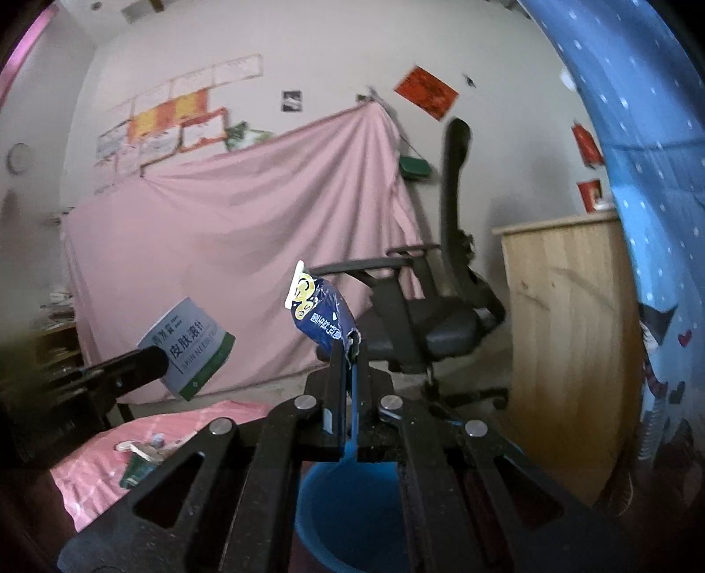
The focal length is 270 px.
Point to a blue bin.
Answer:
[348,511]

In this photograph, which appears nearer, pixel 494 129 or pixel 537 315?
pixel 537 315

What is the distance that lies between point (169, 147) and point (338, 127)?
0.88 meters

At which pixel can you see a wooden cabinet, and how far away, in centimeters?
(569, 335), 39.7 centimeters

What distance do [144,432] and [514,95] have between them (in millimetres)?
2404

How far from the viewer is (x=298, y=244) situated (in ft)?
3.69

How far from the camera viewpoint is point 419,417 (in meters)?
0.07

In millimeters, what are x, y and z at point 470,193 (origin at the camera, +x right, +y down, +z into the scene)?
(615, -480, 1256)

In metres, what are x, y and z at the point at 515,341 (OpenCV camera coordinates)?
(0.402, 0.137, 0.570)

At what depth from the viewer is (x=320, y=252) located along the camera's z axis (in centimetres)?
112.9

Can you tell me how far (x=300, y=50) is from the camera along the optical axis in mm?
1075

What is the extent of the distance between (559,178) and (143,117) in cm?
267.5

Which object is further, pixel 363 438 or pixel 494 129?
pixel 494 129

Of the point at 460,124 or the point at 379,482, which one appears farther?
the point at 460,124

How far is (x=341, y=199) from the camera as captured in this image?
1130 mm

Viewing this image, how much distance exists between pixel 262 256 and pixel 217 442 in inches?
44.01

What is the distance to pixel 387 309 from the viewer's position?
1.758 feet

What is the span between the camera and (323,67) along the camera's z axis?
1.11 meters

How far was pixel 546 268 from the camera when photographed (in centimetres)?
43.9
